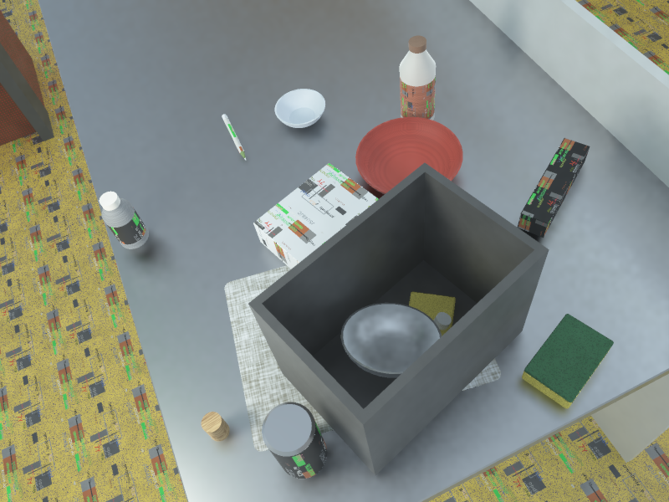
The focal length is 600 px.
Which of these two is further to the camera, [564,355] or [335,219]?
[335,219]

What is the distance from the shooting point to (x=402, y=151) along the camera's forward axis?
3.631ft

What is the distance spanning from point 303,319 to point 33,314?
1.578 meters

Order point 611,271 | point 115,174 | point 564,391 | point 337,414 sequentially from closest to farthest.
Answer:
1. point 337,414
2. point 564,391
3. point 611,271
4. point 115,174

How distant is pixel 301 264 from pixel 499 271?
0.271 metres

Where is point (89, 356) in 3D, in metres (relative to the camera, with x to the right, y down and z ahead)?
(-0.784, 0.339, 1.927)

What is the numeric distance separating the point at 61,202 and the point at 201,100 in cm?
131.7

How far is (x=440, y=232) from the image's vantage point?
2.845ft

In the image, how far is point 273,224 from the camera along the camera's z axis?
0.979m

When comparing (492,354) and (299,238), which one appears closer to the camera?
(492,354)

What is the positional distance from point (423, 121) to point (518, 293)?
0.465m

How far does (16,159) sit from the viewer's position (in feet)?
8.111

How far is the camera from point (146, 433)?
5.789 ft

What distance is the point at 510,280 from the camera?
691 millimetres

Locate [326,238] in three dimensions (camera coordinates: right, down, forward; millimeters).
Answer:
(-13, -21, 952)

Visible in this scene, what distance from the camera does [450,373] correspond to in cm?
74.3

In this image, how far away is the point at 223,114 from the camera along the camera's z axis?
1.208 meters
